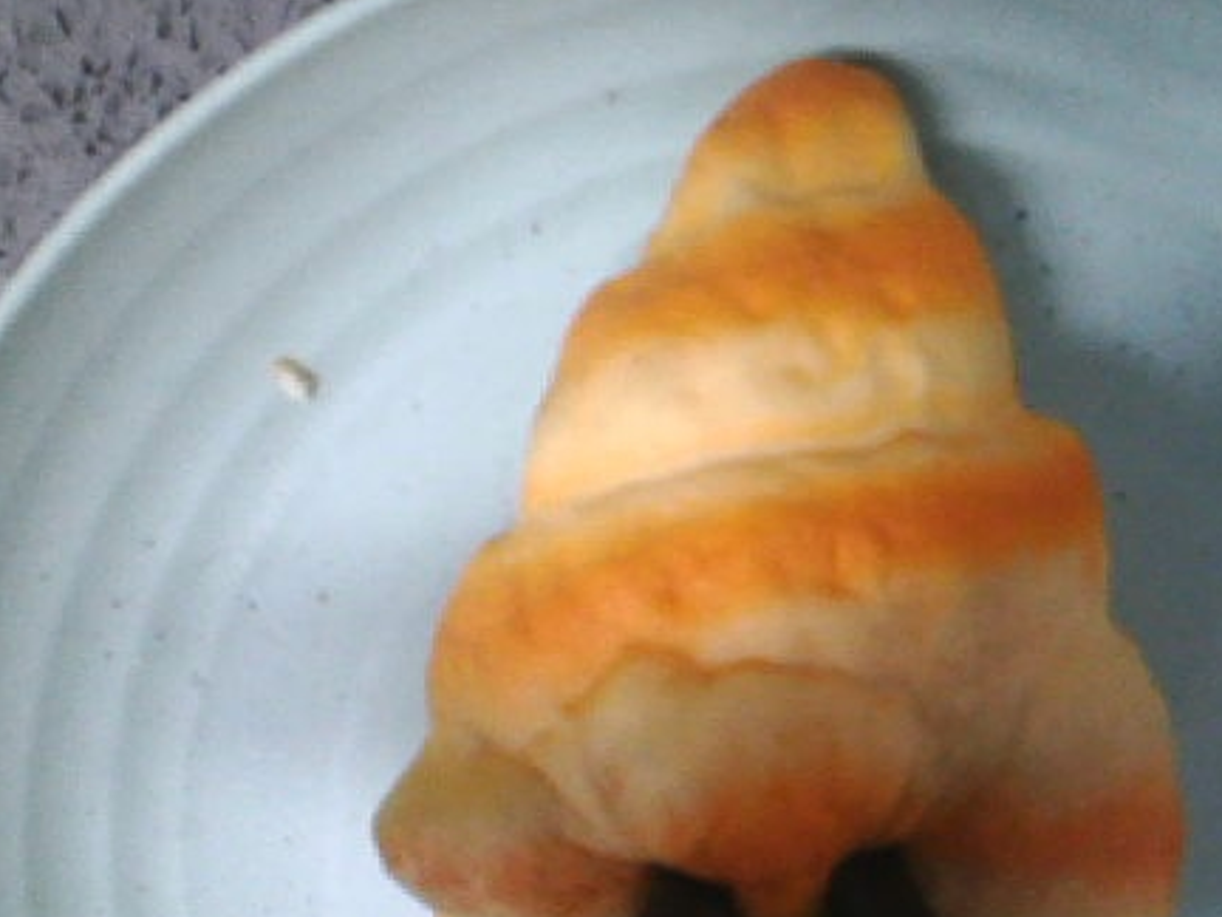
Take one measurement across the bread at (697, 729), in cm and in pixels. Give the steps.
Physical size ≈ 7.1 cm
Opposite edges: (402, 881), (1101, 522)
Size in pixels = √((1101 - 402)² + (881 - 522)²) = 786 px
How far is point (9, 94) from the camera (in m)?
0.15
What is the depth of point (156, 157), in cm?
12.8
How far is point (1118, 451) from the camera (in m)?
0.15
